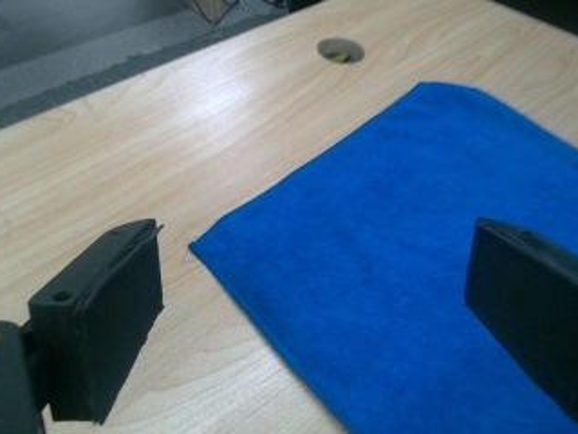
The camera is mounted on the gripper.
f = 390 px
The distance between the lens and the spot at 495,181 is 30 centimeters.
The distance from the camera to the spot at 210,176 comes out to 28 centimeters.
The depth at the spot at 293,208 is 27 centimeters.
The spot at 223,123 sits 32 centimeters from the camera.
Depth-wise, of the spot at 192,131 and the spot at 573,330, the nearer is the spot at 573,330.
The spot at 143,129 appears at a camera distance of 30 centimeters.
